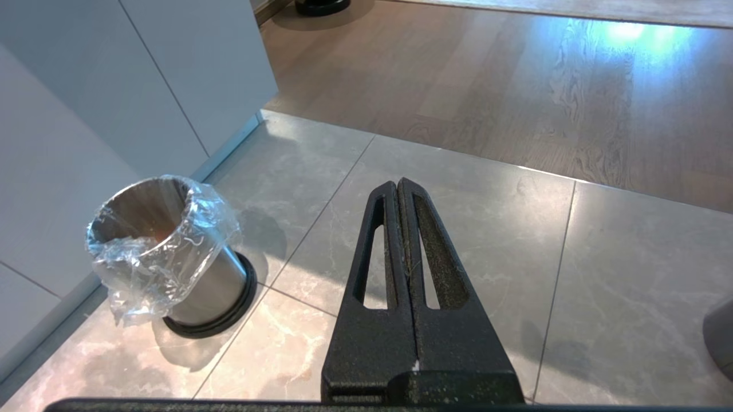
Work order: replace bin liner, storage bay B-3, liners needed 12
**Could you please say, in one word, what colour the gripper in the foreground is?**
Black

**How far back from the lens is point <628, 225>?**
Approx. 814 mm

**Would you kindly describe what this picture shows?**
A black gripper points over a grey tiled floor, with a metallic bin lined with clear plastic beside pale cabinets on the left and brown wood-look flooring beyond.

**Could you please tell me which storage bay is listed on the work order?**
Storage bay B-3

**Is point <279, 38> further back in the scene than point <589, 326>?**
Yes

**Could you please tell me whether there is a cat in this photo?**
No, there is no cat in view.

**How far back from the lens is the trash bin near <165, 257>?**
Approx. 585 mm

